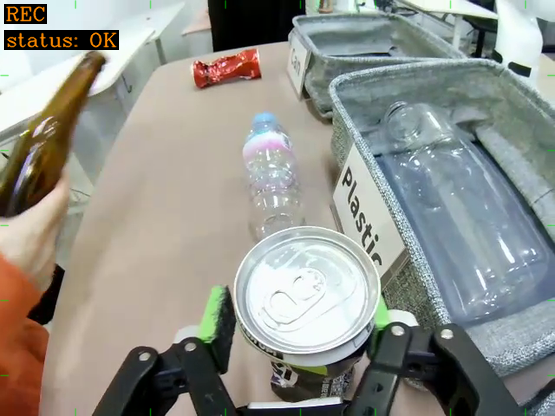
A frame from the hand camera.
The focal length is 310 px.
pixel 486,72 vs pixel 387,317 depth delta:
17cm
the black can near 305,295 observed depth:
11cm
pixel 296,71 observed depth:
47cm
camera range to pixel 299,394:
16cm
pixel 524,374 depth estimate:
17cm
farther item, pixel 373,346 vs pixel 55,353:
Pixel 55,353
